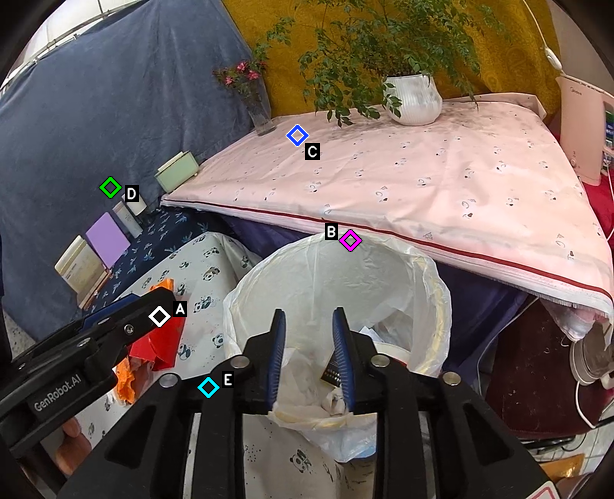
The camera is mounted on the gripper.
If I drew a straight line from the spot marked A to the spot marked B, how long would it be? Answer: 259 mm
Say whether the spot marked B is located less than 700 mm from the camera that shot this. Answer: yes
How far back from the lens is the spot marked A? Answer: 108 mm
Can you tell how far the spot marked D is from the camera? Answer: 775 mm
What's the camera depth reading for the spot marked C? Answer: 756 mm
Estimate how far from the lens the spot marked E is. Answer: 62 mm
